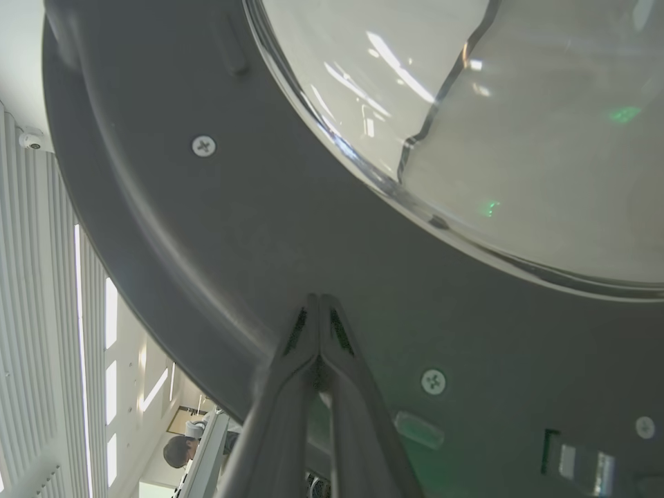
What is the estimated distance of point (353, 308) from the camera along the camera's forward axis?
0.112 m

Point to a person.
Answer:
(182, 451)

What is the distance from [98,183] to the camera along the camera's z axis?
10.8 cm

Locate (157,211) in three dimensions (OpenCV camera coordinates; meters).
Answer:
(-0.056, -0.012, 0.106)

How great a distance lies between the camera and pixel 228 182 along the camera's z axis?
0.363ft

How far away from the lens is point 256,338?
10.5 centimetres

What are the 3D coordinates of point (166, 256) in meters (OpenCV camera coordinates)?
(-0.053, 0.003, 0.106)

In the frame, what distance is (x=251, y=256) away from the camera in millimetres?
107

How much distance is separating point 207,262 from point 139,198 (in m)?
0.032

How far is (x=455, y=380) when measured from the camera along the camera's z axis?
10.7 cm

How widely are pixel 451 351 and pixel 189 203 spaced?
94 millimetres

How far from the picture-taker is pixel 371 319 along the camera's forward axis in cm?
11.3

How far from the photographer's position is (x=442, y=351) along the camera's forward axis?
11.0 centimetres

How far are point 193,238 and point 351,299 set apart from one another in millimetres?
53
